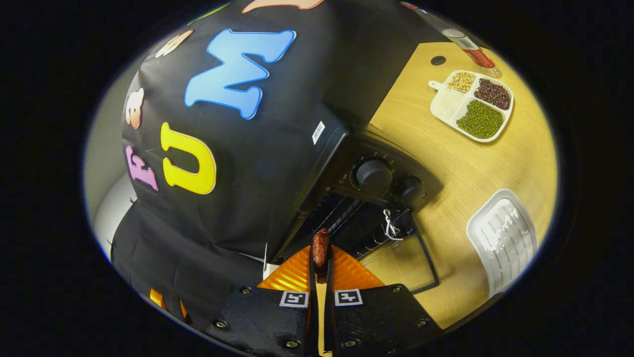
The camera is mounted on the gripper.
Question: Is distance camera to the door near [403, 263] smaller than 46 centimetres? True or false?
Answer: true

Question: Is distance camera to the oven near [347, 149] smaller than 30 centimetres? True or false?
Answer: true

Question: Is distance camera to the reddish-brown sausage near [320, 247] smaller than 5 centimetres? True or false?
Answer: false

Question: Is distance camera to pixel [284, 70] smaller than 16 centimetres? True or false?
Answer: false

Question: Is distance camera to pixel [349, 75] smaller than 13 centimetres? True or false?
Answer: false

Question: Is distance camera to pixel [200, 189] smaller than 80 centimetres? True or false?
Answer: true

